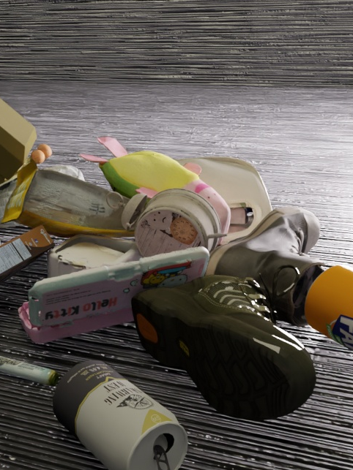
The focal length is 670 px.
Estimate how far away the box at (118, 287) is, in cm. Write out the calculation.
Edge pixels: (18, 315), (206, 270)
Actual size parallel to the image plane: about 21.4 cm
Size in the image = sqrt((206 - 18)^2 + (315 - 270)^2) = 193 px
Distance from the camera = focal length * actual size / size in the image = 670 * 21.4 / 193 = 74.3 cm
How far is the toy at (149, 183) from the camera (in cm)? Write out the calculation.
Edge pixels: (80, 155), (231, 216)
Actual size parallel to the image plane: about 23.0 cm
Size in the image = sqrt((231 - 80)^2 + (216 - 155)^2) = 163 px
Distance from the camera = focal length * actual size / size in the image = 670 * 23.0 / 163 = 94.5 cm
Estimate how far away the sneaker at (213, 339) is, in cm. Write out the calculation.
Edge pixels: (174, 286), (274, 418)
Actual size parallel to the image plane: about 15.9 cm
Size in the image = sqrt((274 - 174)^2 + (418 - 286)^2) = 166 px
Distance from the camera = focal length * actual size / size in the image = 670 * 15.9 / 166 = 64.2 cm
